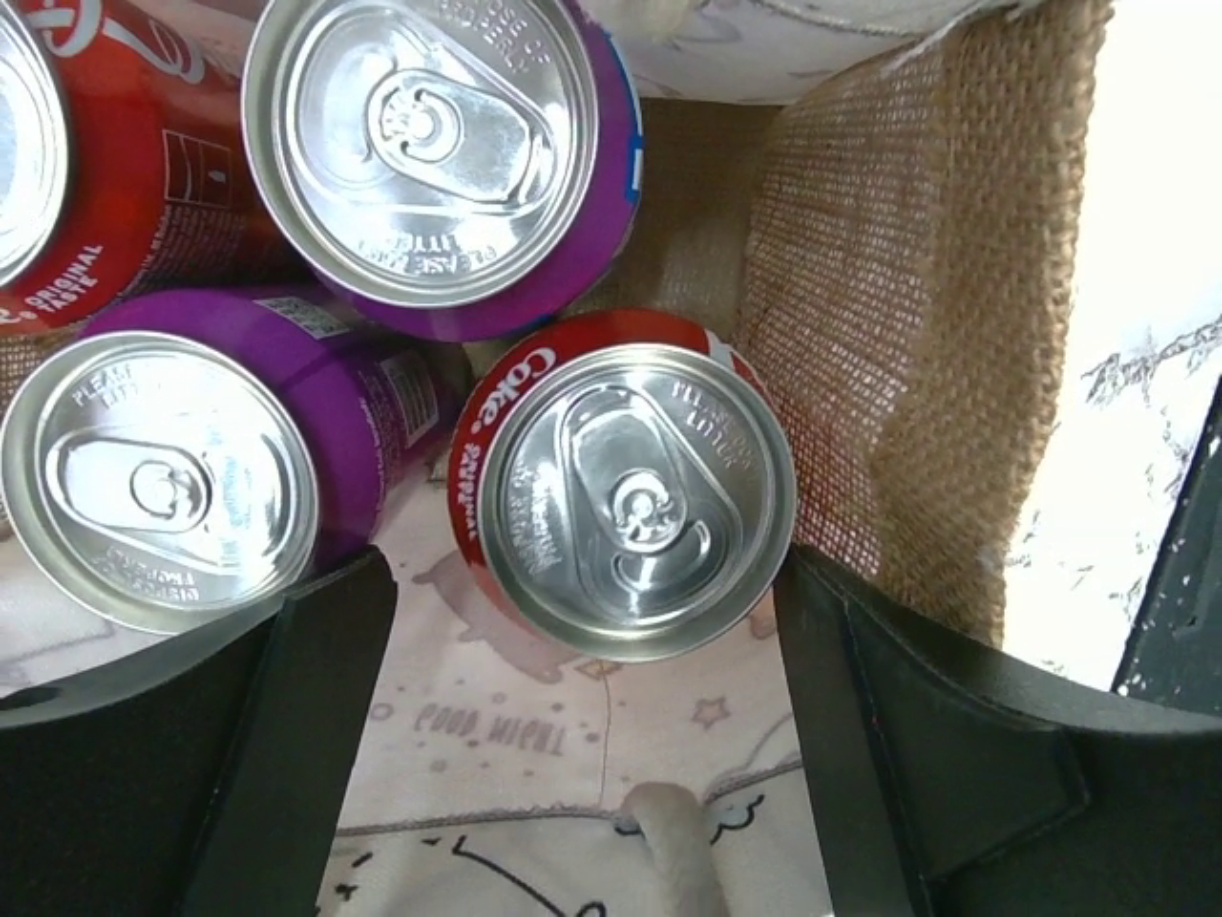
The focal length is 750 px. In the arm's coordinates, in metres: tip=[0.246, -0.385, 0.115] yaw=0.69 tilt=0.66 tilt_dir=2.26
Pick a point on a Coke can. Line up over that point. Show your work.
Coke can: at (621, 486)
Where the gripper would land: (581, 561)
Offset right in the picture ≈ 0.007 m
Offset up in the picture ≈ 0.021 m
Picture right, in the arm's axes = (cos(yaw), sin(yaw)) = (cos(0.69), sin(0.69)) = (0.771, 0.637)
Picture up, in the arm's axes = (-sin(yaw), cos(yaw)) = (-0.637, 0.771)
Move = offset right * picture right + offset up * picture up = 0.007 * (0.771, 0.637) + 0.021 * (-0.637, 0.771) = (-0.008, 0.021) m
New position = tip + move = (0.246, -0.385) + (-0.008, 0.021) = (0.238, -0.364) m
Length of the move = sqrt((-0.008)^2 + 0.021^2) = 0.022 m
Lined up to begin with (within 0.02 m)? 0.022 >= 0.02, so no
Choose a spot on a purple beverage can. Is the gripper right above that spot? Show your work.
Purple beverage can: at (443, 148)
Where the gripper would land: (581, 561)
Offset right in the picture ≈ -0.020 m
Offset up in the picture ≈ 0.073 m
Picture right, in the arm's axes = (cos(yaw), sin(yaw)) = (cos(0.69), sin(0.69)) = (0.771, 0.637)
Picture up, in the arm's axes = (-sin(yaw), cos(yaw)) = (-0.637, 0.771)
Move = offset right * picture right + offset up * picture up = -0.020 * (0.771, 0.637) + 0.073 * (-0.637, 0.771) = (-0.062, 0.044) m
New position = tip + move = (0.246, -0.385) + (-0.062, 0.044) = (0.184, -0.341) m
Length of the move = sqrt((-0.062)^2 + 0.044^2) = 0.076 m
Lined up (within 0.02 m)? 0.076 >= 0.02, so no
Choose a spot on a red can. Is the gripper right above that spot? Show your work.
Red can: at (128, 199)
Where the gripper would land: (581, 561)
Offset right in the picture ≈ -0.074 m
Offset up in the picture ≈ 0.068 m
Picture right, in the arm's axes = (cos(yaw), sin(yaw)) = (cos(0.69), sin(0.69)) = (0.771, 0.637)
Picture up, in the arm's axes = (-sin(yaw), cos(yaw)) = (-0.637, 0.771)
Move = offset right * picture right + offset up * picture up = -0.074 * (0.771, 0.637) + 0.068 * (-0.637, 0.771) = (-0.100, 0.005) m
New position = tip + move = (0.246, -0.385) + (-0.100, 0.005) = (0.146, -0.380) m
Length of the move = sqrt((-0.100)^2 + 0.005^2) = 0.100 m
Lined up (within 0.02 m)? 0.100 >= 0.02, so no
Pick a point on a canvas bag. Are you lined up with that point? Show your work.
Canvas bag: at (774, 199)
Where the gripper would land: (581, 561)
Offset right in the picture ≈ 0.048 m
Offset up in the picture ≈ 0.077 m
Picture right, in the arm's axes = (cos(yaw), sin(yaw)) = (cos(0.69), sin(0.69)) = (0.771, 0.637)
Picture up, in the arm's axes = (-sin(yaw), cos(yaw)) = (-0.637, 0.771)
Move = offset right * picture right + offset up * picture up = 0.048 * (0.771, 0.637) + 0.077 * (-0.637, 0.771) = (-0.012, 0.090) m
New position = tip + move = (0.246, -0.385) + (-0.012, 0.090) = (0.234, -0.295) m
Length of the move = sqrt((-0.012)^2 + 0.090^2) = 0.091 m
Lined up (within 0.02 m)? 0.091 >= 0.02, so no
